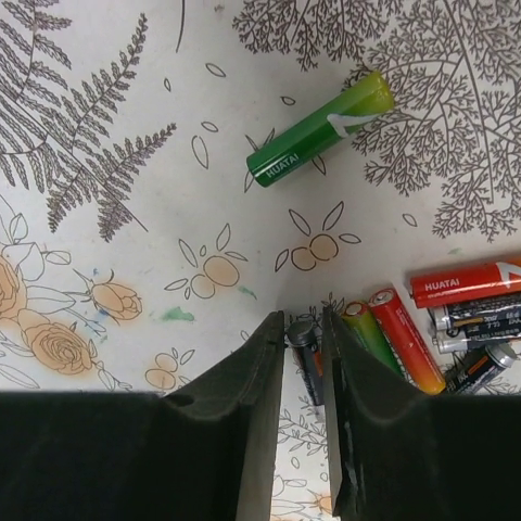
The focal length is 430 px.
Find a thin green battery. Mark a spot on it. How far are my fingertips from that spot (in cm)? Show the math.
Where the fingertips would meet: pixel (302, 320), depth ≈ 14.9 cm
Thin green battery: pixel (367, 98), depth ≈ 10.7 cm
Forward = object depth − fingertip depth = 10.7 − 14.9 = -4.2 cm
Right of the fingertips ≈ 1.7 cm
Down from the fingertips ≈ -6.1 cm
Straight-line distance = √(forward² + right² + down²) = √((-4.2)² + 1.7² + (-6.1)²) = 7.6 cm
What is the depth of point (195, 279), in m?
0.149
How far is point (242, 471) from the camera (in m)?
0.057
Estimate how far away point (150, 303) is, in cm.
15.7
